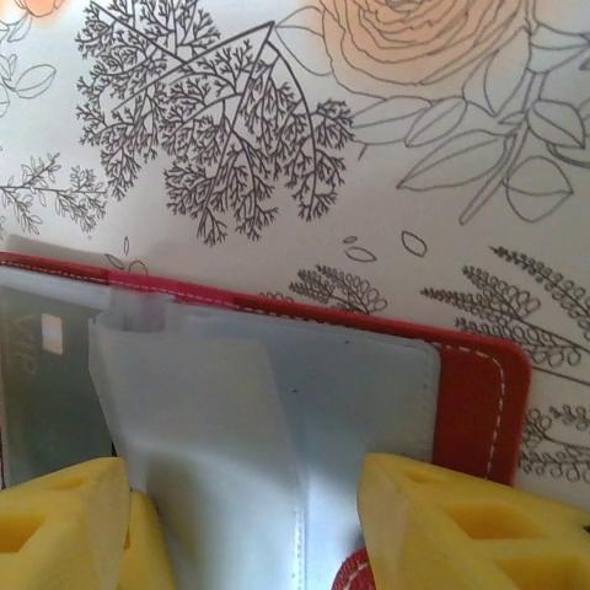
1. Still short of the pocketed card near (53, 393) after the jaws advance 10 cm straight ahead?
No
2. How would the gripper need to translate, in its own coordinates, for its tips to touch the holder near (471, 393)? Roughly is fine.
Right: 4 cm, up: 2 cm, back: 0 cm
3. Along the approach direction, how far must the gripper still advance to reach the raised sleeve near (213, 443)? Roughly is fine.
2 cm
